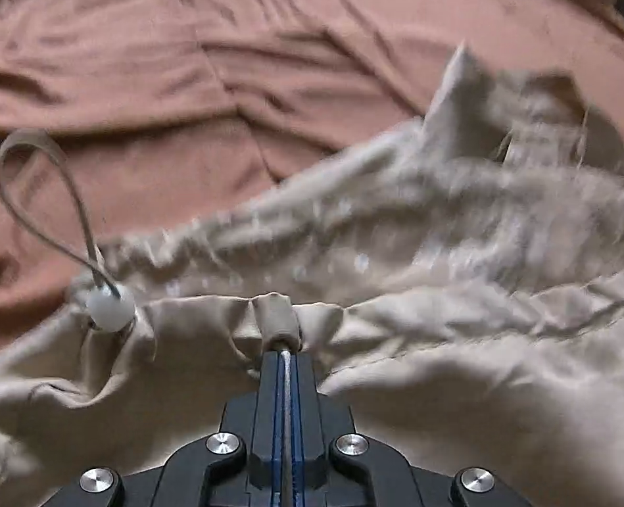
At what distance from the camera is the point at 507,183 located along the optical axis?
18.5cm

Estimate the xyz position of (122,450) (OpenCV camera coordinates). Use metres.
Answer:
(-0.061, 0.065, 0.111)

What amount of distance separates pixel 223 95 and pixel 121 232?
0.101 meters

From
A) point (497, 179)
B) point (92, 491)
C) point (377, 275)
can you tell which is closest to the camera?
point (92, 491)

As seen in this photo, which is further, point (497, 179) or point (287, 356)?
point (497, 179)

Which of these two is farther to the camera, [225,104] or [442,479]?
[225,104]

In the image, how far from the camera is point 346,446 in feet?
0.250

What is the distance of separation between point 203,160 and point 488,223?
5.46 inches

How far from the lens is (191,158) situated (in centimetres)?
18.7

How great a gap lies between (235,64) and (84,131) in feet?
0.335

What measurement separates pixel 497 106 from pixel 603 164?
88 mm

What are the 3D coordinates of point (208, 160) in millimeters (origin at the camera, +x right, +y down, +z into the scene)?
(-50, -45, 188)

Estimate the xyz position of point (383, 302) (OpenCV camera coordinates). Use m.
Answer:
(0.026, 0.017, 0.143)

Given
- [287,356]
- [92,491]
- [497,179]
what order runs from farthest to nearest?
[497,179] > [287,356] > [92,491]

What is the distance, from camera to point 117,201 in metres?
0.170

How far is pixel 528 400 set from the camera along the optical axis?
0.130m

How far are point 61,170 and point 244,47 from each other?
146 millimetres

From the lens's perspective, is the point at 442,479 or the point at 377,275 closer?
the point at 442,479

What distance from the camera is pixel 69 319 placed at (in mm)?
117

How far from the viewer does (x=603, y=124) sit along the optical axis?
0.221 meters

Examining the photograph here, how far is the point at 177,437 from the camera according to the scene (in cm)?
11.6

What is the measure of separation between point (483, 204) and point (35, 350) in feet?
0.647

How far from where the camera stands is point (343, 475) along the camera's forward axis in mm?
73
